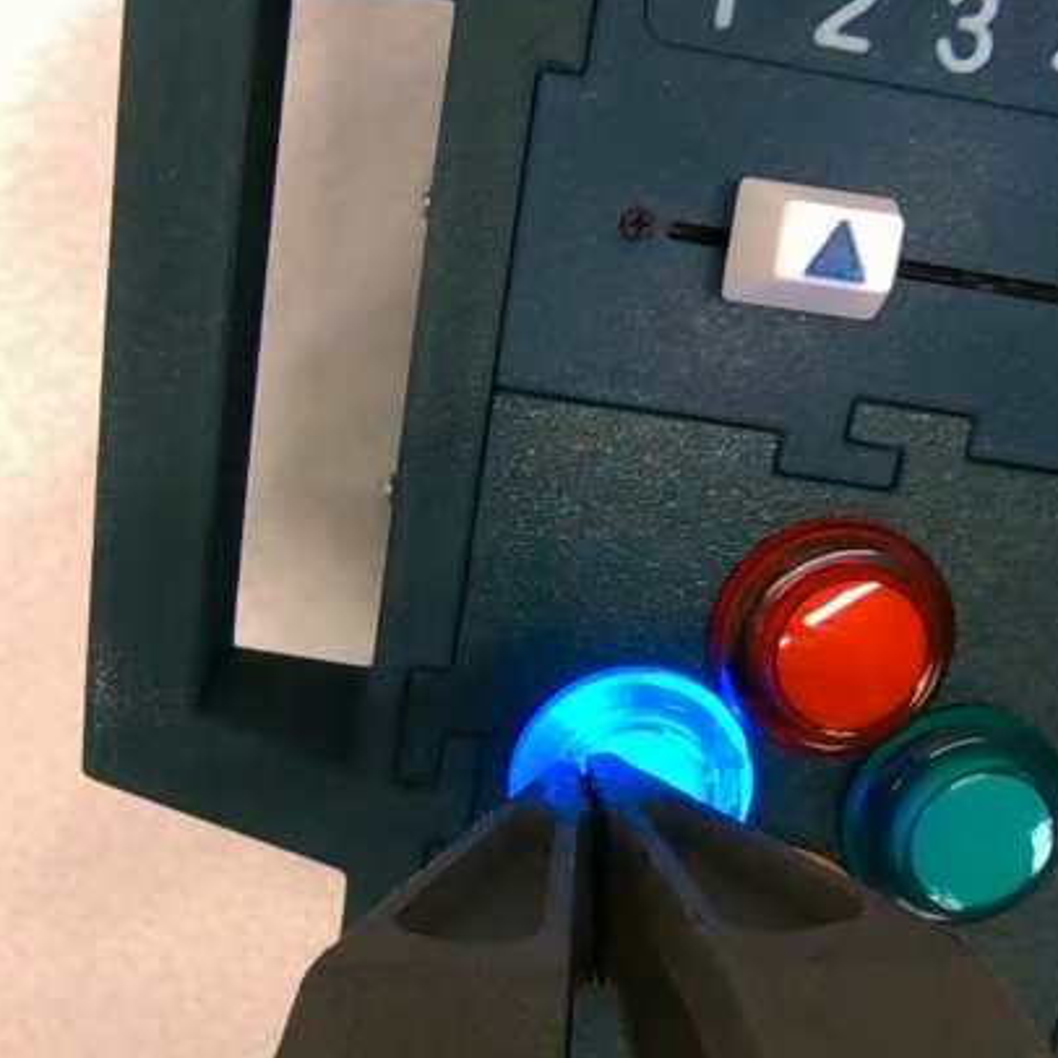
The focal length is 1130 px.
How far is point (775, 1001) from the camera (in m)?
0.077
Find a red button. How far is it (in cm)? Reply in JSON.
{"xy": [829, 634], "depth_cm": 14.4}
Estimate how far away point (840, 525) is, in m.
0.147
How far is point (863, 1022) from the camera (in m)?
0.074
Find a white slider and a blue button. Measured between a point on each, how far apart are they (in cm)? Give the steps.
White slider: at (816, 248), depth ≈ 12.6 cm
Blue button: at (639, 730), depth ≈ 14.3 cm
Difference across the image ≈ 5.9 cm
Depth difference = 14.3 − 12.6 = 1.7 cm
Total distance = √(difference across the image² + depth difference²) = √(5.9² + 1.7²) = 6.1 cm
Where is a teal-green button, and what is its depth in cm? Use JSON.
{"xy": [957, 814], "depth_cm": 15.2}
